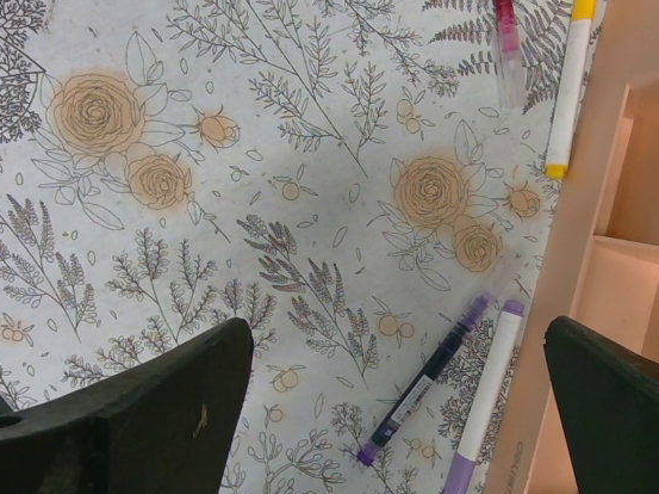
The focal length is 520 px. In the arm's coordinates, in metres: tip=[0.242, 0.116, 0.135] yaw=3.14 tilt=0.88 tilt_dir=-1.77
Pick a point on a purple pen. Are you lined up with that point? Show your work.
Purple pen: pixel (505, 270)
Going straight down, the gripper lands at: (343, 293)
Gap right in the picture ~ 0.095 m
Gap up in the picture ~ 0.011 m
Picture right, in the arm's axes = (cos(yaw), sin(yaw)) = (cos(3.14), sin(3.14)) = (-1.000, 0.002)
Picture up, in the arm's axes = (-sin(yaw), cos(yaw)) = (-0.002, -1.000)
Move = gap right * picture right + gap up * picture up = 0.095 * (-1.000, 0.002) + 0.011 * (-0.002, -1.000) = (-0.095, -0.011) m
Goal = tip + move = (0.242, 0.116) + (-0.095, -0.011) = (0.147, 0.105) m
Distance to move = sqrt((-0.095)**2 + (-0.011)**2) = 0.096 m
Lined up (within 0.02 m)? 0.096 >= 0.02, so no
